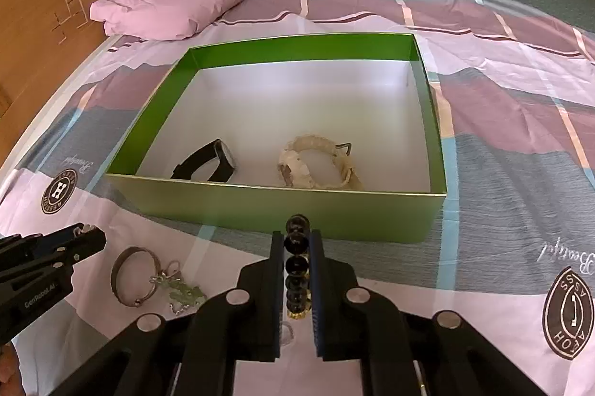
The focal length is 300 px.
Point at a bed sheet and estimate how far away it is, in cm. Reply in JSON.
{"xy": [534, 183], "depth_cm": 21.9}
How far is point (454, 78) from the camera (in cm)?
32.4
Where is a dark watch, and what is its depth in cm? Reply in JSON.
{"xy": [213, 150], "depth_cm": 29.6}
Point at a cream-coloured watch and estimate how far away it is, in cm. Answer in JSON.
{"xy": [295, 174], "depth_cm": 23.6}
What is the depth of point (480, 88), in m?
0.301
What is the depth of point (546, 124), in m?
0.259
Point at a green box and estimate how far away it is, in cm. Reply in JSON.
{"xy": [351, 215], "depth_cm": 19.6}
